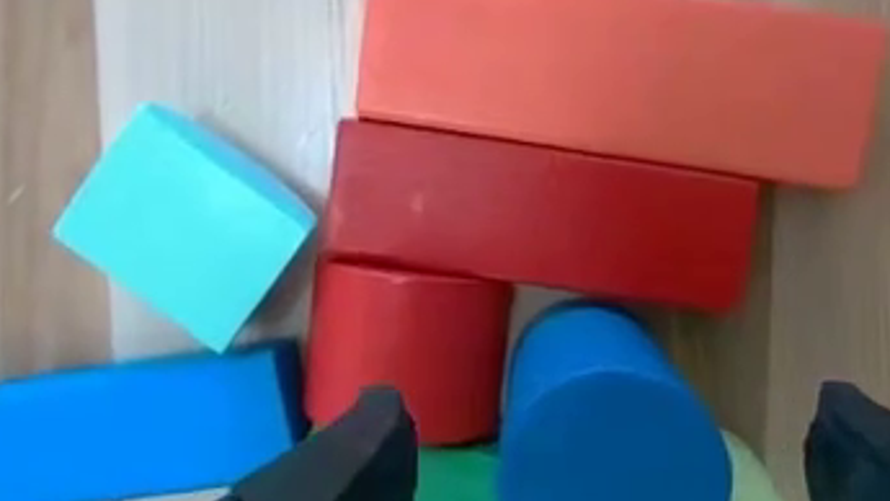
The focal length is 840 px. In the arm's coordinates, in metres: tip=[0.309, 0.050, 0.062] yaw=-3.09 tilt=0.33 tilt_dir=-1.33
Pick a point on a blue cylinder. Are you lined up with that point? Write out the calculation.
Blue cylinder: pixel (599, 445)
Going straight down, the gripper lands at: (608, 430)
Error right in the image: about -0.001 m
Error up in the image: about -0.002 m
Image right, in the arm's axes = (cos(yaw), sin(yaw)) = (cos(-3.09), sin(-3.09)) = (-0.999, -0.052)
Image up, in the arm's axes = (-sin(yaw), cos(yaw)) = (0.052, -0.999)
Move = error right * image right + error up * image up = -0.001 * (-0.999, -0.052) + (-0.002) * (0.052, -0.999) = (0.001, 0.002) m
New position = tip + move = (0.309, 0.050) + (0.001, 0.002) = (0.310, 0.052) m
Distance to move = sqrt(0.001^2 + 0.002^2) = 0.002 m
Lined up (within 0.02 m)? 0.002 < 0.02, so yes
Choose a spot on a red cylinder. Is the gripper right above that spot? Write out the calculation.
Red cylinder: pixel (408, 339)
Going straight down, the gripper lands at: (608, 430)
Error right in the image: about -0.034 m
Error up in the image: about 0.008 m
Image right, in the arm's axes = (cos(yaw), sin(yaw)) = (cos(-3.09), sin(-3.09)) = (-0.999, -0.052)
Image up, in the arm's axes = (-sin(yaw), cos(yaw)) = (0.052, -0.999)
Move = error right * image right + error up * image up = -0.034 * (-0.999, -0.052) + 0.008 * (0.052, -0.999) = (0.034, -0.006) m
New position = tip + move = (0.309, 0.050) + (0.034, -0.006) = (0.343, 0.044) m
Distance to move = sqrt(0.034^2 + (-0.006)^2) = 0.035 m
Lined up (within 0.02 m)? 0.035 >= 0.02, so no
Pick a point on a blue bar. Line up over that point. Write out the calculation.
Blue bar: pixel (86, 432)
Going straight down, the gripper lands at: (608, 430)
Error right in the image: about -0.095 m
Error up in the image: about -0.009 m
Image right, in the arm's axes = (cos(yaw), sin(yaw)) = (cos(-3.09), sin(-3.09)) = (-0.999, -0.052)
Image up, in the arm's axes = (-sin(yaw), cos(yaw)) = (0.052, -0.999)
Move = error right * image right + error up * image up = -0.095 * (-0.999, -0.052) + (-0.009) * (0.052, -0.999) = (0.094, 0.014) m
New position = tip + move = (0.309, 0.050) + (0.094, 0.014) = (0.403, 0.064) m
Distance to move = sqrt(0.094^2 + 0.014^2) = 0.095 m
Lined up already (within 0.02 m)? 0.095 >= 0.02, so no
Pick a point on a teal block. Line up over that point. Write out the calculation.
Teal block: pixel (184, 223)
Going straight down, the gripper lands at: (608, 430)
Error right in the image: about -0.073 m
Error up in the image: about 0.029 m
Image right, in the arm's axes = (cos(yaw), sin(yaw)) = (cos(-3.09), sin(-3.09)) = (-0.999, -0.052)
Image up, in the arm's axes = (-sin(yaw), cos(yaw)) = (0.052, -0.999)
Move = error right * image right + error up * image up = -0.073 * (-0.999, -0.052) + 0.029 * (0.052, -0.999) = (0.074, -0.025) m
New position = tip + move = (0.309, 0.050) + (0.074, -0.025) = (0.383, 0.025) m
Distance to move = sqrt(0.074^2 + (-0.025)^2) = 0.078 m
Lined up already (within 0.02 m)? 0.078 >= 0.02, so no
